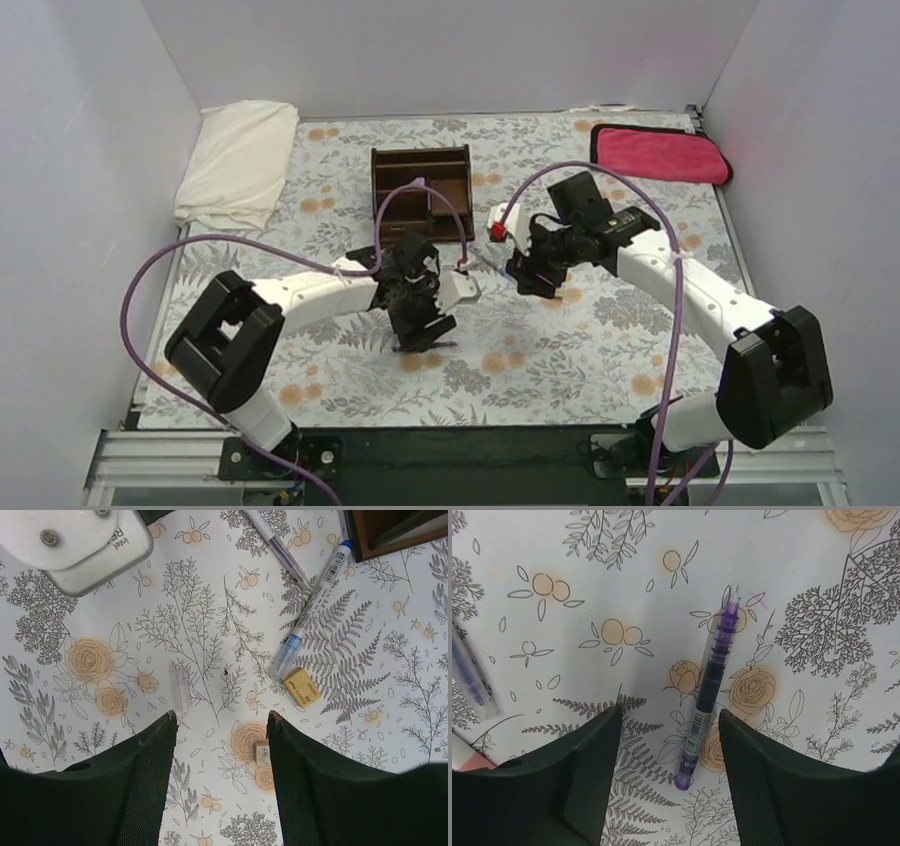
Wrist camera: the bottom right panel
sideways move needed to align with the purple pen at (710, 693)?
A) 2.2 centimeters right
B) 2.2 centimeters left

A

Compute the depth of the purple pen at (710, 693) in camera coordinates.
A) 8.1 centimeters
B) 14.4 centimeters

B

